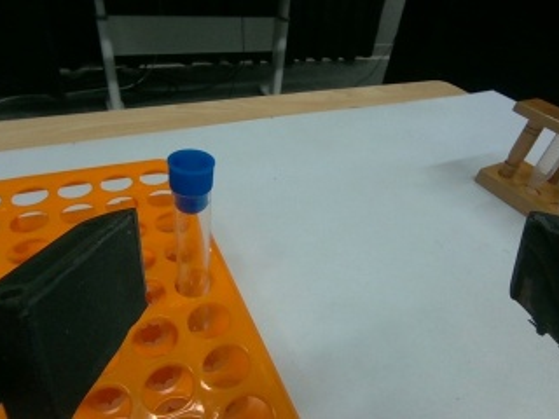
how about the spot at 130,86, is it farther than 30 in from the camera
yes

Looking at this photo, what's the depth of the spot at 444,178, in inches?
That's 14.6 in.

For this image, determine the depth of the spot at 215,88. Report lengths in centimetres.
I'd say 198.3 cm.

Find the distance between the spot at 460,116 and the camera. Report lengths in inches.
Close to 19.7 in.

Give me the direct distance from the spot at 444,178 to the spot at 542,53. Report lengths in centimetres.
Just about 84.4 cm.

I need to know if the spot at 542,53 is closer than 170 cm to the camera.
yes

